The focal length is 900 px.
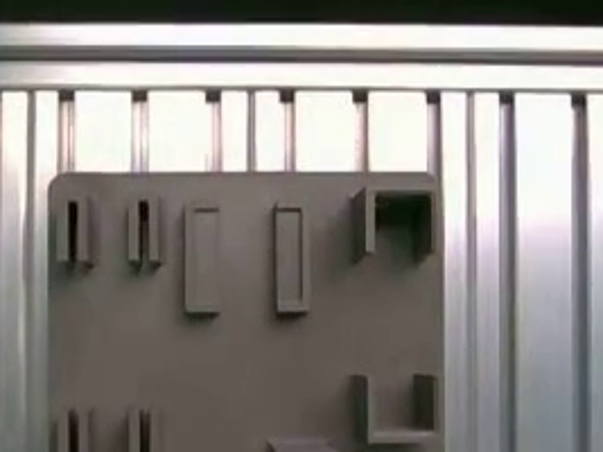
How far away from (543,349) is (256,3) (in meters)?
0.977

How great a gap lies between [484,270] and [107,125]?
8.56 inches

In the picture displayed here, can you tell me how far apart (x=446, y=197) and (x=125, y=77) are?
0.184 m

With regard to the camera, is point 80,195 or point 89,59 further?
point 89,59

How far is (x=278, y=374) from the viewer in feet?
1.524

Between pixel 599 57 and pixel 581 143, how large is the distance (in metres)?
0.048

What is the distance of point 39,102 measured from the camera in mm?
479

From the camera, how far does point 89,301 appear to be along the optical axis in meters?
0.459

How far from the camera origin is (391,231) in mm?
482

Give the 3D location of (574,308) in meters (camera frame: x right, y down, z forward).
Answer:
(0.147, 0.046, 0.499)

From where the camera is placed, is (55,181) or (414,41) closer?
(55,181)

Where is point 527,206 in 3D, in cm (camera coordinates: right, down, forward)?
(12.1, -0.9, 50.3)

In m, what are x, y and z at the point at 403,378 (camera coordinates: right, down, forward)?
(0.053, 0.080, 0.471)

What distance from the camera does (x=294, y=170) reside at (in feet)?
1.605

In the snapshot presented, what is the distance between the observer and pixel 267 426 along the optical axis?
461mm

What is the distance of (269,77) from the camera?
0.493 meters

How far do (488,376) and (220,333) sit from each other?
0.148m

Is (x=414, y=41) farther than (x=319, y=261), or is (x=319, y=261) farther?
(x=414, y=41)

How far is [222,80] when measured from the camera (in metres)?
0.490

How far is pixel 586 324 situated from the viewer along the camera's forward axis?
498 millimetres

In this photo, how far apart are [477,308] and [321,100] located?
14.0 cm
